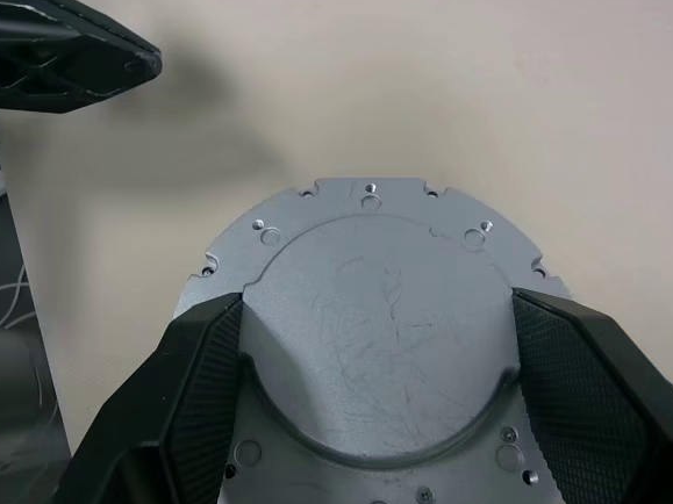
Query: Is the lid located at (374, 350) more in the foreground than the surface at (35, 184)?
(A) Yes
(B) No
Result: (A)
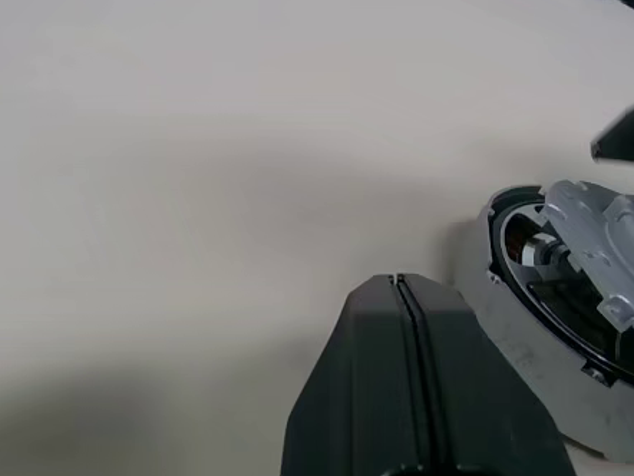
Query: Is the surface at (462, 231) more in the foreground than the housing located at (565, 376)?
(A) No
(B) Yes
Result: (A)
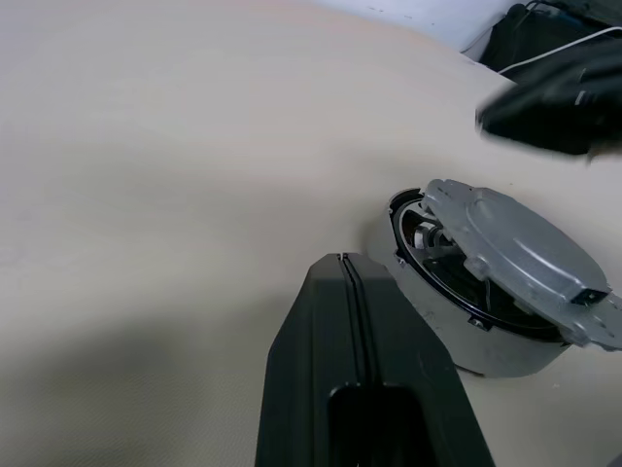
Query: Is the surface at (508, 336) more in the foreground than the surface at (224, 413)?
(A) Yes
(B) No
Result: (B)
